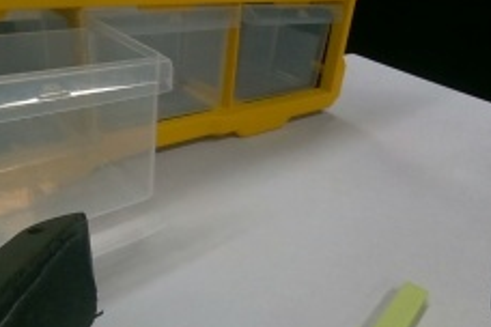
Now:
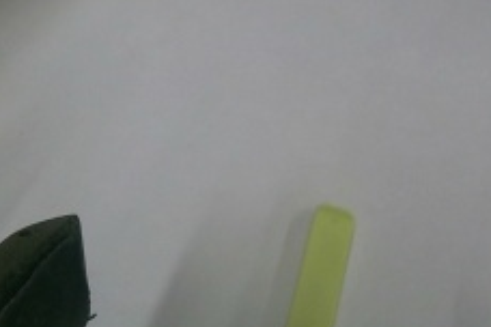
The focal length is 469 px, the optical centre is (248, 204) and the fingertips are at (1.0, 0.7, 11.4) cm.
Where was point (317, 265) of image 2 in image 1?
[401, 300]
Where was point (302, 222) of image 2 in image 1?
[392, 293]
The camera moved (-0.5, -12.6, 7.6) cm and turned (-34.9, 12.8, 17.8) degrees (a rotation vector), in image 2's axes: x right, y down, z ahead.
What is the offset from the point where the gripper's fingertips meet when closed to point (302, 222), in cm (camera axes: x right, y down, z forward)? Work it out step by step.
In image 1: (392, 293)
Lens distortion: small
Without the rotation = (392, 293) rotated by (34.9, -12.8, -17.8) degrees = (264, -36)
Shift in y = -36 − 222 = -258 px
Pixels from centre = -36 − 204 = -240 px
Depth = (focal length × move down − pixels from centre × move ahead) / shift = (469 × (-12.6) − (-240) × 7.6) / (-258) = (-5909.4 − (-1824)) / (-258) = -4085.4 / (-258) = 15.8 cm
Right of the camera = (x − centre x) × depth / focal length = (302 − 248) × 15.8 / 469 = 1.8 cm
Down from the camera = (y − centre y) × depth / focal length = (222 − 204) × 15.8 / 469 = 0.6 cm
Offset = (right, down, depth) − fingertips = (1.8, 0.6, 15.8) − (1.0, 0.7, 11.4) = (0.8, -0.1, 4.4) cm
Between the fingers? no
